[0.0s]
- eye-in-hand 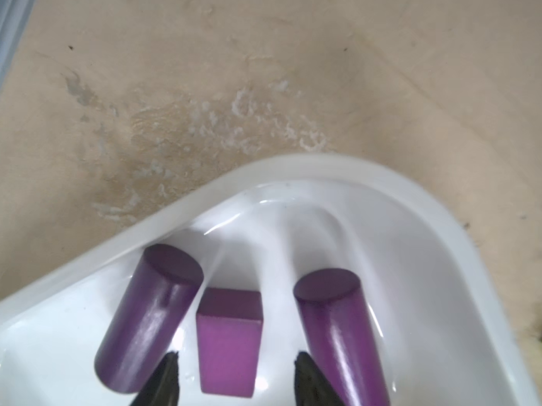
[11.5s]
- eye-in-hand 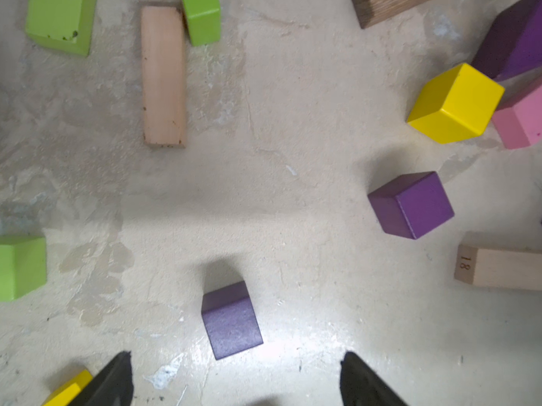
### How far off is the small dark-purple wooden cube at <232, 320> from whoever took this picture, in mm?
152mm

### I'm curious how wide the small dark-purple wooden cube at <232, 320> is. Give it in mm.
30mm

